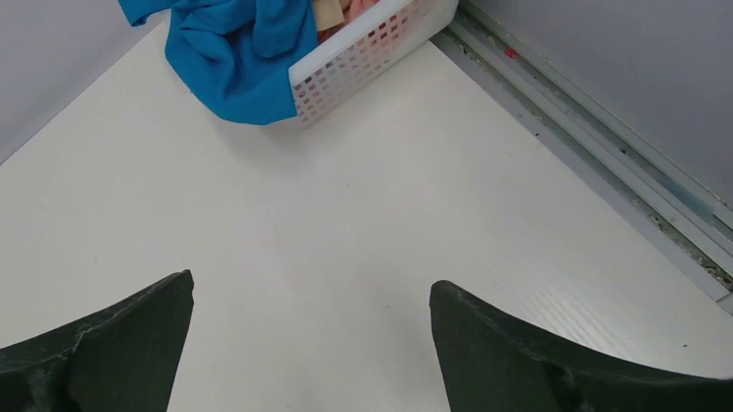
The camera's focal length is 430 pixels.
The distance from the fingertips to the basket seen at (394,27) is 277 millimeters.
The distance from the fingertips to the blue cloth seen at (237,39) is 300 millimeters.
